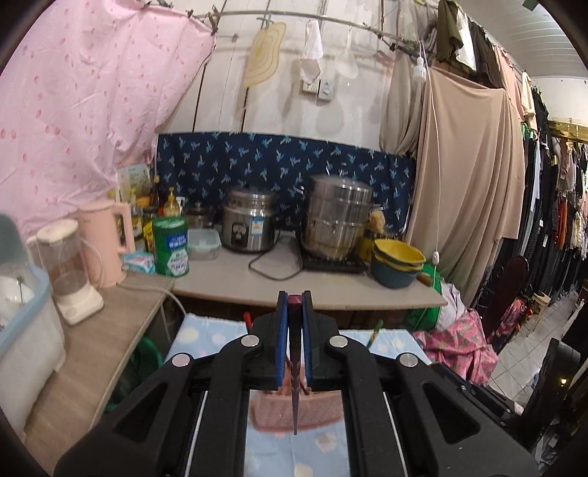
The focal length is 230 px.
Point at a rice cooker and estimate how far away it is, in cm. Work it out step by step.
Position in the image: (248, 223)
Edges: (246, 253), (251, 189)
Size in the image = sqrt((251 - 246)^2 + (253 - 189)^2) = 64 px
Physical size: about 26.5 cm
Distance = focal length * physical size / size in the image = 230 * 26.5 / 64 = 95.2 cm
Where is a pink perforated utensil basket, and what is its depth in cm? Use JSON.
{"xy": [321, 410], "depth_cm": 29.3}
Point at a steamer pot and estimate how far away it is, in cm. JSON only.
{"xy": [340, 220], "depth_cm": 84.4}
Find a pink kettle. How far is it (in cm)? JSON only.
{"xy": [108, 242], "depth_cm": 48.5}
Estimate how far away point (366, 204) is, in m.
0.855
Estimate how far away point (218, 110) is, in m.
1.068
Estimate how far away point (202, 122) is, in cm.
107.9
